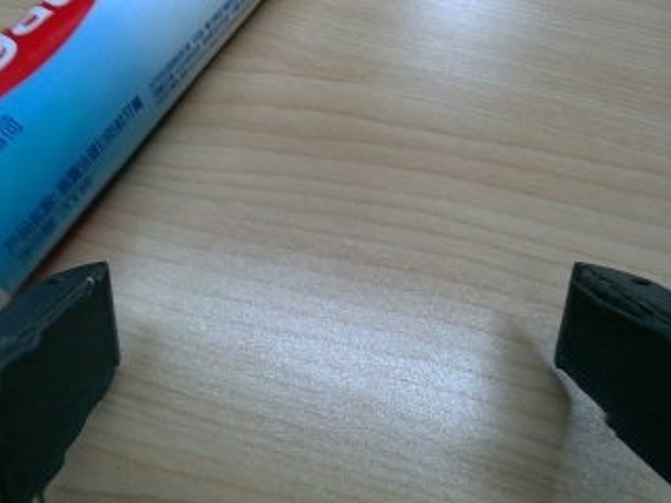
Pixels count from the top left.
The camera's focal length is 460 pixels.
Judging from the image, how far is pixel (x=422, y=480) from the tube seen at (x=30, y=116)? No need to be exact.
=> The distance is about 11 cm.
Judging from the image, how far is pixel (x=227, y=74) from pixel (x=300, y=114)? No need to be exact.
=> The distance is about 3 cm.
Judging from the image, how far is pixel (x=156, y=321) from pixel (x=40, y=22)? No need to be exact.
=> The distance is about 7 cm.
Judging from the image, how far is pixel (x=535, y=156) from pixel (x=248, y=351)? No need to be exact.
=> The distance is about 10 cm.
